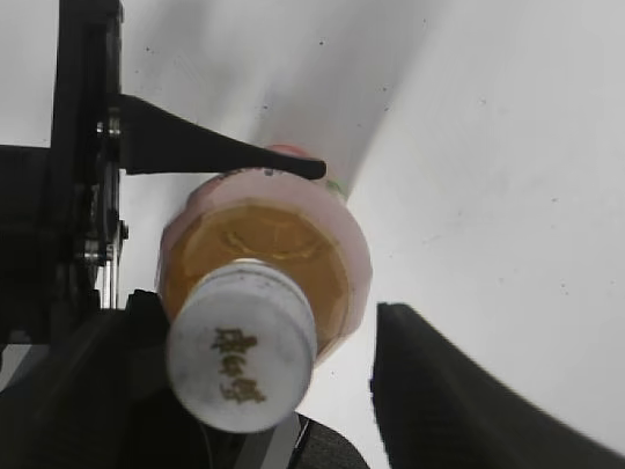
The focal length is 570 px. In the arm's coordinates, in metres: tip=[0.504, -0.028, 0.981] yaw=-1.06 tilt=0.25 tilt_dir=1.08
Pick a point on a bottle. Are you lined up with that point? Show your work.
Bottle: pixel (263, 279)
Spot straight below the gripper: (252, 348)
Error right in the image: about 0.003 m
Error up in the image: about 0.016 m
Image right, in the arm's axes = (cos(yaw), sin(yaw)) = (cos(-1.06), sin(-1.06)) = (0.489, -0.872)
Image up, in the arm's axes = (-sin(yaw), cos(yaw)) = (0.872, 0.489)
Move = error right * image right + error up * image up = 0.003 * (0.489, -0.872) + 0.016 * (0.872, 0.489) = (0.015, 0.005) m
Goal = tip + move = (0.504, -0.028) + (0.015, 0.005) = (0.519, -0.023) m
Distance to move = sqrt(0.015^2 + 0.005^2) = 0.016 m
Lined up (within 0.02 m)? 0.016 < 0.02, so yes
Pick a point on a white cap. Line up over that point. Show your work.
White cap: pixel (243, 331)
Spot straight below the gripper: (252, 348)
Error right in the image: about 0.000 m
Error up in the image: about 0.009 m
Image right, in the arm's axes = (cos(yaw), sin(yaw)) = (cos(-1.06), sin(-1.06)) = (0.489, -0.872)
Image up, in the arm's axes = (-sin(yaw), cos(yaw)) = (0.872, 0.489)
Move = error right * image right + error up * image up = 0.000 * (0.489, -0.872) + 0.009 * (0.872, 0.489) = (0.008, 0.004) m
Goal = tip + move = (0.504, -0.028) + (0.008, 0.004) = (0.512, -0.024) m
Distance to move = sqrt(0.008^2 + 0.004^2) = 0.009 m
Lined up before the move (within 0.02 m)? 0.009 < 0.02, so yes
